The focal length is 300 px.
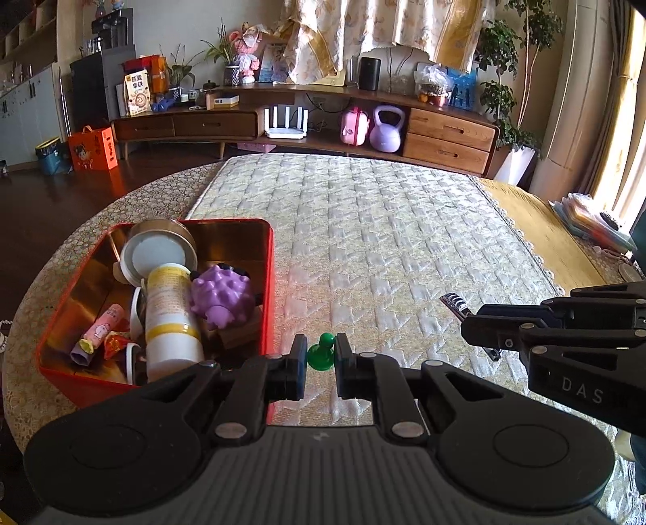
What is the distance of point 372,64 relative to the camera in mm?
1454

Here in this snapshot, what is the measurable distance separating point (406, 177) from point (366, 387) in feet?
1.693

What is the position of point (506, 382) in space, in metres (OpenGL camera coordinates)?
(0.173, -0.104, -0.227)

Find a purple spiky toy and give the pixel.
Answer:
(220, 297)

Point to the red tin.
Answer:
(232, 240)

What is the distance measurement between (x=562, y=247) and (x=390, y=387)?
1.796 feet

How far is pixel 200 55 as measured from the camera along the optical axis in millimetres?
1571

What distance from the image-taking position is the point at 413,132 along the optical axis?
4.765 ft

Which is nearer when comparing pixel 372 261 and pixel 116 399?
pixel 116 399

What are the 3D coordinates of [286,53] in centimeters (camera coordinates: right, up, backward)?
(-20.0, 127.9, -145.7)

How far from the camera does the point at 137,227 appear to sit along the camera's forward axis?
0.233 meters

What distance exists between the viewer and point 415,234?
398 mm

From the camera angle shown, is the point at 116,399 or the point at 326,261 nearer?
the point at 116,399

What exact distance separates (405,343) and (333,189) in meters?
0.298

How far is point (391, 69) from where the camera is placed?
60.38 inches

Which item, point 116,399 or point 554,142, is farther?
point 554,142

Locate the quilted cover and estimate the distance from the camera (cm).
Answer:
(384, 250), 36.4 cm

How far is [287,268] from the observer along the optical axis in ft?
1.076

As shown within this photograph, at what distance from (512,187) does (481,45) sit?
4.227ft

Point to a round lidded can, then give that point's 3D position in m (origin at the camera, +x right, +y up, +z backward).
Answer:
[156,253], at (-0.148, 0.015, -0.245)

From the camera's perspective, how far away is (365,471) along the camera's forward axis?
4.7 centimetres
